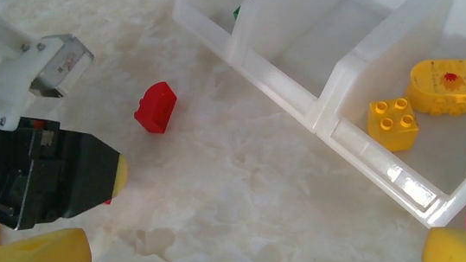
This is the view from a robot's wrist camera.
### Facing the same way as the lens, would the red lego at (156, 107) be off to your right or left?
Left.

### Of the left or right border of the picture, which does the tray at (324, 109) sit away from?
Left.

